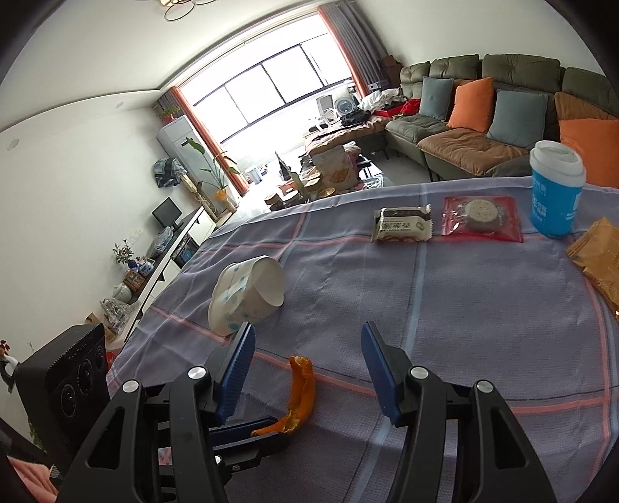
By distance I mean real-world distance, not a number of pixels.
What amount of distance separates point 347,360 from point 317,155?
102.5 centimetres

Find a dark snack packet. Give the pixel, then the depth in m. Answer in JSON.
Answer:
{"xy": [402, 224], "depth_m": 0.213}

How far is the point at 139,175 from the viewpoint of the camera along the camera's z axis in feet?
7.252

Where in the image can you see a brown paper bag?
[598,255]

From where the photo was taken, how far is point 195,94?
3095 mm

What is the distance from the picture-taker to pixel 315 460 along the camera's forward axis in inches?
4.32

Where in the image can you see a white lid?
(558, 160)

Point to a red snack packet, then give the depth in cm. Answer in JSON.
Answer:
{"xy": [482, 217], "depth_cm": 17.2}

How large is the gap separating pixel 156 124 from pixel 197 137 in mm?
870

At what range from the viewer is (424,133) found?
1274 mm

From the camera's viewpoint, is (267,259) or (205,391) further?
(267,259)

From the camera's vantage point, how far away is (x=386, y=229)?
219 millimetres

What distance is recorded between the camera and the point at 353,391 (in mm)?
136

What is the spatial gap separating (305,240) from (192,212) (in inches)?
114.68

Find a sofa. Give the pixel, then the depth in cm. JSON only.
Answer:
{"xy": [472, 149], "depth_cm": 85.5}

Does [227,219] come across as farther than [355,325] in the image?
Yes

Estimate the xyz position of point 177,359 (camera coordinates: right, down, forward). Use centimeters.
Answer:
(-15.2, 11.0, 23.7)

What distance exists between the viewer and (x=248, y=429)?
0.410 feet

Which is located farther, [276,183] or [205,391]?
[276,183]

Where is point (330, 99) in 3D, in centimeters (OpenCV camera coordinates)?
(37.8, -259.4, 302.1)

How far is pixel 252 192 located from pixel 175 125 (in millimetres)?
1635

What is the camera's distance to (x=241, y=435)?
0.122 meters
